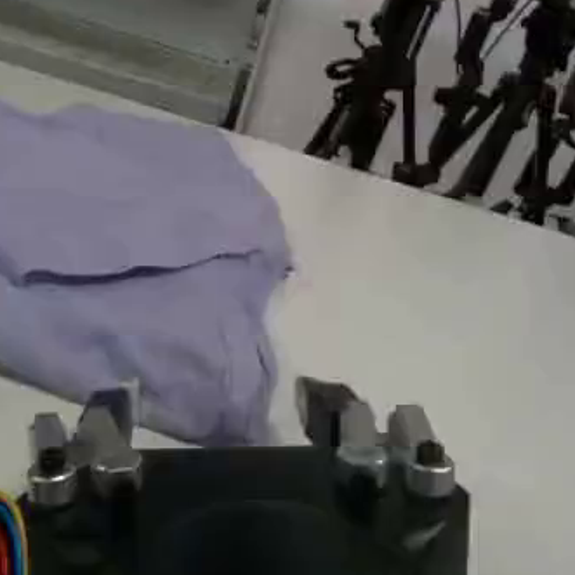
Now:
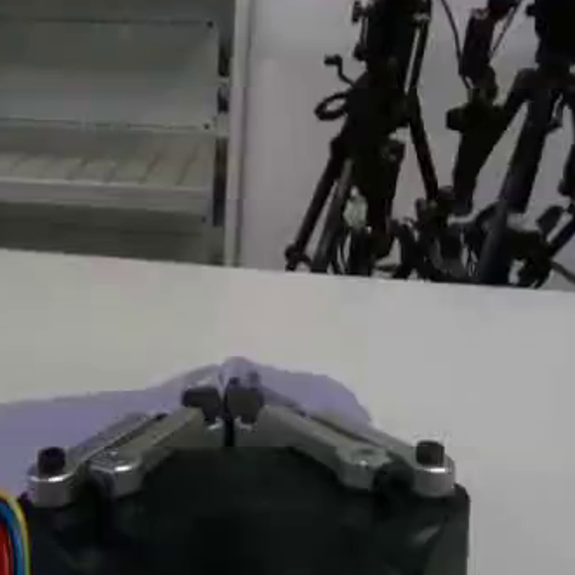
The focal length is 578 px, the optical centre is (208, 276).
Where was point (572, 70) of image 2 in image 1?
[546, 81]
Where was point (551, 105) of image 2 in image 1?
[523, 106]
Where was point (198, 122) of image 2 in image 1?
[221, 56]
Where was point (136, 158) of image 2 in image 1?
[162, 68]
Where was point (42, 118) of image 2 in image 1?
[80, 17]
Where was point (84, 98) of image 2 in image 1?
[123, 7]
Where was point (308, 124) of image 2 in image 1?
[318, 76]
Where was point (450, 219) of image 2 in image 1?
[418, 185]
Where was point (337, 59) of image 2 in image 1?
[356, 24]
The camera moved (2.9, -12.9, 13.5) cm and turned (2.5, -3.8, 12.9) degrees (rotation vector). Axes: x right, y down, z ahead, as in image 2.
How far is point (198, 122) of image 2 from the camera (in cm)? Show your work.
Match in image 1: (221, 56)
Lens distortion: small
With the camera's turn undone = (221, 56) rotated by (-2.5, 3.8, -12.9) degrees = (213, 82)
Parallax in y = 82 - 122 = -40 px
Pixels from centre = 82 - 276 = -194 px
Depth = (focal length · move down - pixels from centre · move ahead) / parallax = (578 · (-12.9) - (-194) · 13.5) / (-40) = (-7456.2 - (-2619)) / (-40) = -4837.2 / (-40) = 120.9 cm
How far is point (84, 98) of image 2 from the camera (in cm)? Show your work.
Match in image 1: (123, 7)
Lens distortion: small
With the camera's turn undone = (123, 7) rotated by (-2.5, 3.8, -12.9) degrees = (109, 60)
Parallax in y = 60 - 98 = -38 px
Pixels from centre = 60 - 276 = -216 px
Depth = (focal length · move down - pixels from centre · move ahead) / parallax = (578 · (-12.9) - (-216) · 13.5) / (-38) = (-7456.2 - (-2916)) / (-38) = -4540.2 / (-38) = 119.5 cm
